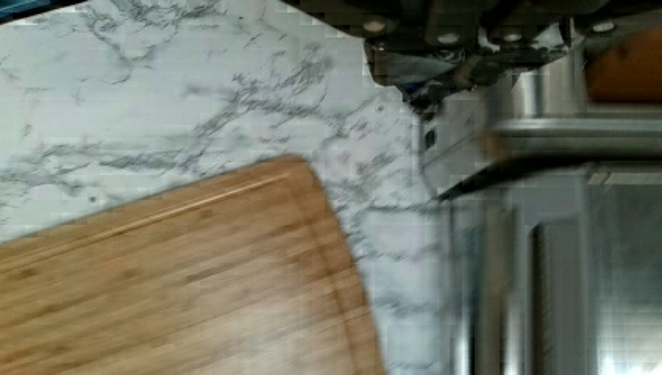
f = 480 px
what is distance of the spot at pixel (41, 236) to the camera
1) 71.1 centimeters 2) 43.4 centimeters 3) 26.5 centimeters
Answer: 2
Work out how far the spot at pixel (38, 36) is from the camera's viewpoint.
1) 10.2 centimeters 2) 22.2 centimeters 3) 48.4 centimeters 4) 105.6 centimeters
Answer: 3
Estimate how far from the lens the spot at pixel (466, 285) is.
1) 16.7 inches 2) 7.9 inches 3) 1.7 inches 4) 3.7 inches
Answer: 1
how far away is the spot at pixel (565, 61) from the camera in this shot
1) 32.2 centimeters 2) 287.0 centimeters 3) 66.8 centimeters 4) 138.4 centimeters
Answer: 1
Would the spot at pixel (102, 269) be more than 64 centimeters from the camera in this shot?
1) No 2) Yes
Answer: 1
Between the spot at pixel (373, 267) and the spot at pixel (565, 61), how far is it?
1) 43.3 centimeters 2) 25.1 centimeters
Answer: 2
